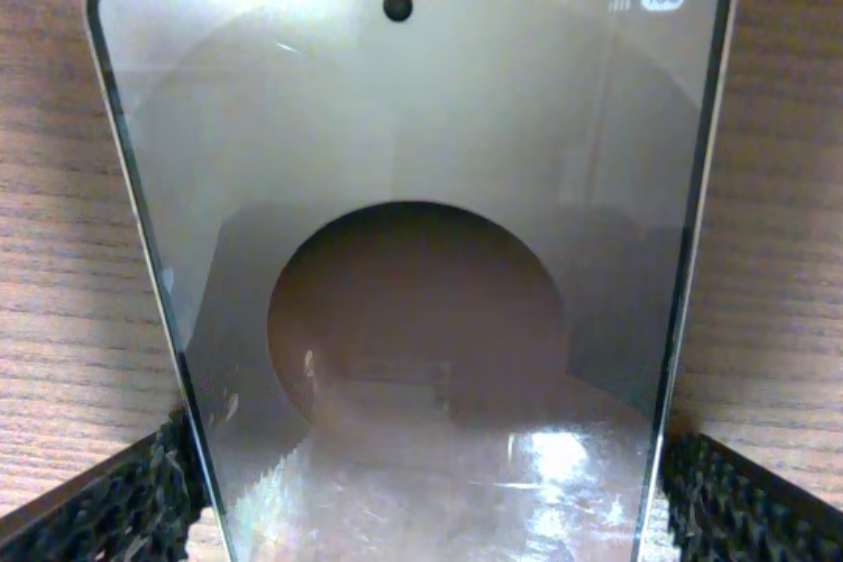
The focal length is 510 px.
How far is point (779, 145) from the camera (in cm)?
7.4
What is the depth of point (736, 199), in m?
0.077
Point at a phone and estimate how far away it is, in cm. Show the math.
Position in the image: (414, 163)
Edges: (153, 280), (689, 280)
Size in pixels = 689 − 153 = 536 px
True size ≈ 8.0 cm
Depth = focal length × true size ÷ size in pixels = 510 × 8.0 ÷ 536 = 7.6 cm
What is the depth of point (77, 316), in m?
0.086
